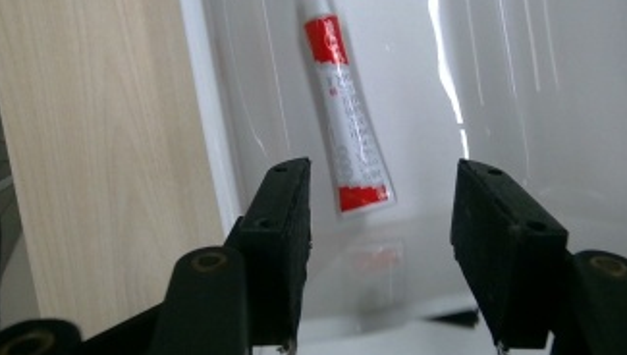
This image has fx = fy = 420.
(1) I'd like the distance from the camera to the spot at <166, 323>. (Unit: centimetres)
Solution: Depth: 5.8 cm.
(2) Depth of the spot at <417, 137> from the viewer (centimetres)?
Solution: I'd say 26.5 cm.
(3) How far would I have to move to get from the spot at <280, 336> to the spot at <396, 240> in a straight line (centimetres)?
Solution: 20.0 cm
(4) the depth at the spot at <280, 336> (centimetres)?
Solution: Approximately 8.0 cm.
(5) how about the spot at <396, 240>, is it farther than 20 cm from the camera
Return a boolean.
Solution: true
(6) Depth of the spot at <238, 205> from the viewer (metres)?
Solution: That's 0.270 m.
